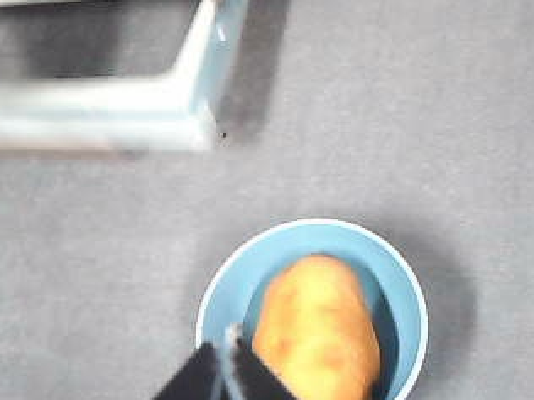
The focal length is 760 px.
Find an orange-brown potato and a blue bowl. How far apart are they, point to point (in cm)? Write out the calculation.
Orange-brown potato: at (315, 340), depth ≈ 37.7 cm
Blue bowl: at (391, 286), depth ≈ 40.6 cm
Offset across the image ≈ 5.0 cm
Depth offset = 40.6 - 37.7 = 2.9 cm
Total distance = √(offset across the image² + depth offset²) = √(5.0² + 2.9²) = 5.8 cm
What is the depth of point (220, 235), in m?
0.492
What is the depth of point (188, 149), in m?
0.529
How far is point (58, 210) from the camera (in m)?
0.546
